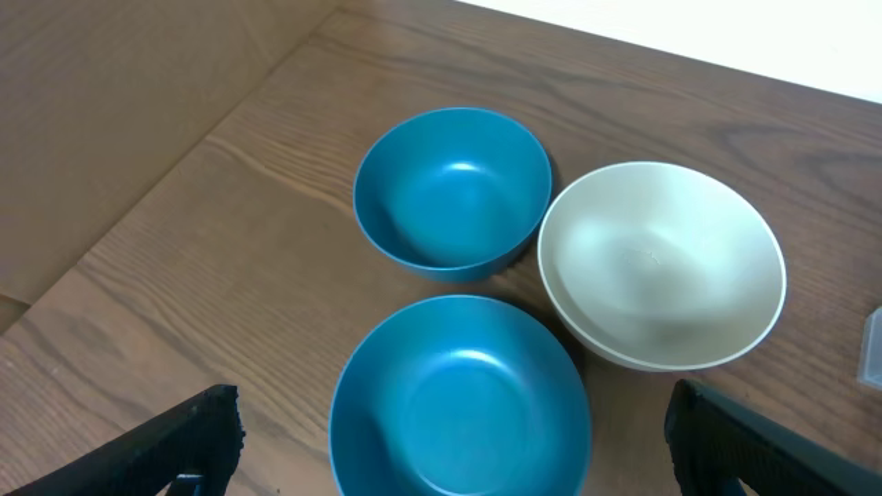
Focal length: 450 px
whats the distance to the white cup from the gripper fingers
I need it in centimetres.
Answer: 34.4 cm
please estimate depth for the blue bowl at x=460, y=420
I need it in centimetres.
Answer: 33.9 cm
Does reaching the blue bowl at x=460, y=420 mean moving the hand left or right?
Answer: Right
